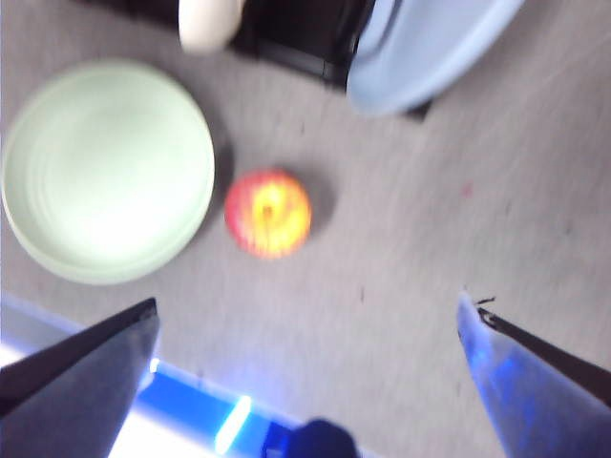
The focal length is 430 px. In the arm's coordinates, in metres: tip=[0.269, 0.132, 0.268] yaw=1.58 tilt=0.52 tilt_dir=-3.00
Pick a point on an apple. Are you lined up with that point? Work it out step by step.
Apple: at (268, 214)
Where the gripper would land: (331, 298)
Gap right in the picture ≈ -0.048 m
Gap up in the picture ≈ 0.064 m
Picture right, in the arm's axes = (cos(yaw), sin(yaw)) = (cos(1.58), sin(1.58)) = (-0.009, 1.000)
Picture up, in the arm's axes = (-sin(yaw), cos(yaw)) = (-1.000, -0.009)
Move = gap right * picture right + gap up * picture up = -0.048 * (-0.009, 1.000) + 0.064 * (-1.000, -0.009) = (-0.064, -0.049) m
Goal = tip + move = (0.269, 0.132) + (-0.064, -0.049) = (0.205, 0.083) m
Length of the move = sqrt((-0.064)^2 + (-0.049)^2) = 0.081 m
Lined up (within 0.02 m)? 0.081 >= 0.02, so no
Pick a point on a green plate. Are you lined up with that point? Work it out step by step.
Green plate: at (107, 169)
Where the gripper would land: (331, 298)
Gap right in the picture ≈ -0.213 m
Gap up in the picture ≈ 0.116 m
Picture right, in the arm's axes = (cos(yaw), sin(yaw)) = (cos(1.58), sin(1.58)) = (-0.009, 1.000)
Picture up, in the arm's axes = (-sin(yaw), cos(yaw)) = (-1.000, -0.009)
Move = gap right * picture right + gap up * picture up = -0.213 * (-0.009, 1.000) + 0.116 * (-1.000, -0.009) = (-0.114, -0.214) m
Goal = tip + move = (0.269, 0.132) + (-0.114, -0.214) = (0.155, -0.082) m
Length of the move = sqrt((-0.114)^2 + (-0.214)^2) = 0.242 m
Lined up (within 0.02 m)? 0.242 >= 0.02, so no
